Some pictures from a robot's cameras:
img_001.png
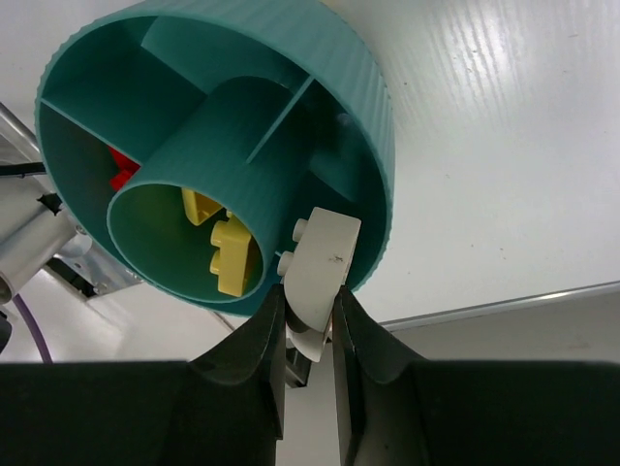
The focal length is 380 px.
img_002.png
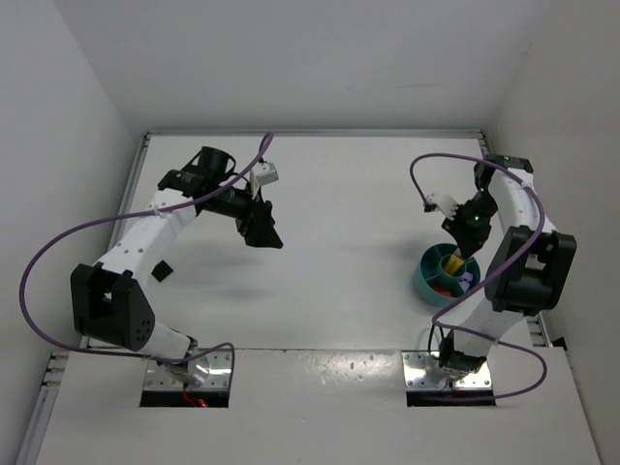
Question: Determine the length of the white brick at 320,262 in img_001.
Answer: about 4.9 cm

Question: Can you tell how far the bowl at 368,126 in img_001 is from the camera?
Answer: about 12.5 cm

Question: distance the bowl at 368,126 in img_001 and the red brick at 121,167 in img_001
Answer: about 13.9 cm

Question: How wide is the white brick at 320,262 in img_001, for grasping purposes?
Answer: about 2.3 cm

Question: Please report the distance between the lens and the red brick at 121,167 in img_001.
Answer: about 19.7 cm

